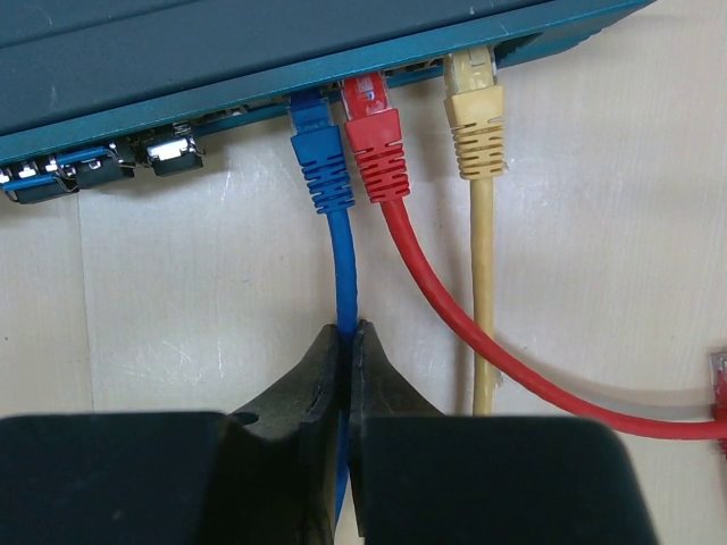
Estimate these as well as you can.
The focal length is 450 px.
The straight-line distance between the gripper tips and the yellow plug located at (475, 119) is 7.6 centimetres.
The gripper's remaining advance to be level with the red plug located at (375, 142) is 1.5 centimetres.
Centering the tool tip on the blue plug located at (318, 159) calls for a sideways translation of 0.7 centimetres left.
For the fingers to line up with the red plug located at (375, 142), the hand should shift 0.8 centimetres right.
